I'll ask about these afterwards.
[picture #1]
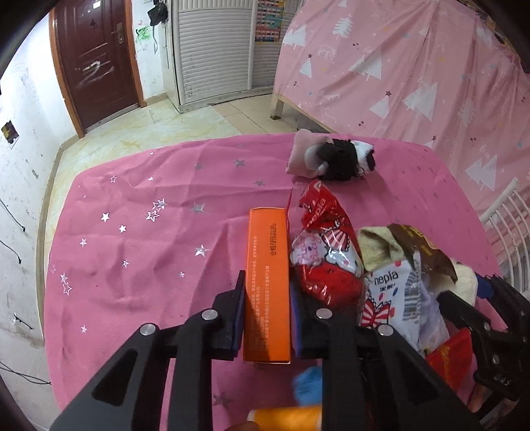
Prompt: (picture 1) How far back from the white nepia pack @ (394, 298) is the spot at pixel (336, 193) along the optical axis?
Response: Approximately 91 millimeters

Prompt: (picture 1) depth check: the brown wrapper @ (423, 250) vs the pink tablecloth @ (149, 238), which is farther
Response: The pink tablecloth

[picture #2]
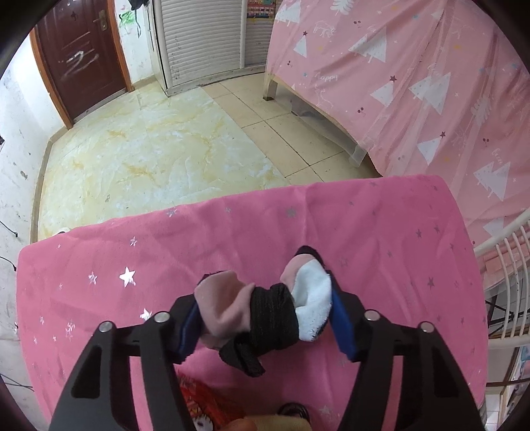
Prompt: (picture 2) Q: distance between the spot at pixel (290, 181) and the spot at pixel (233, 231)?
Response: Approximately 1015 millimeters

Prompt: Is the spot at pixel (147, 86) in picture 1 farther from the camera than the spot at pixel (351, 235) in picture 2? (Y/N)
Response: Y

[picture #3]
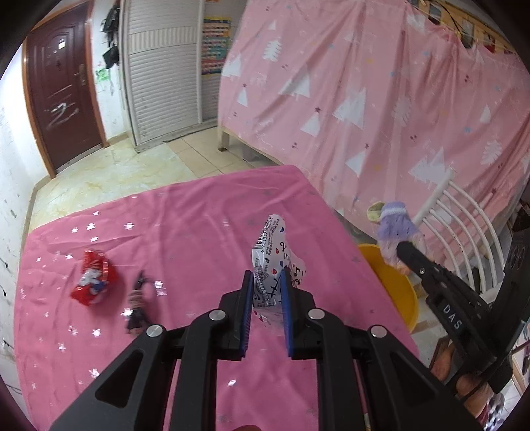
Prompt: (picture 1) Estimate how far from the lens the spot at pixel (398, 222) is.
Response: Approximately 170 millimeters

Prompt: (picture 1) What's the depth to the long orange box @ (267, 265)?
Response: Approximately 111 millimeters

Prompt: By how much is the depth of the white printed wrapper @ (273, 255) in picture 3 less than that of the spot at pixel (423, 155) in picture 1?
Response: 127 millimeters

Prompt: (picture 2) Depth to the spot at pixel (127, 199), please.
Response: Approximately 977 millimeters

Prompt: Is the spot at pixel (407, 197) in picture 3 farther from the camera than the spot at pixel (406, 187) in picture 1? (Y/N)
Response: Y

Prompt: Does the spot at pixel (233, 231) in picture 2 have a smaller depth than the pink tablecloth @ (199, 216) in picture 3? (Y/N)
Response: Y

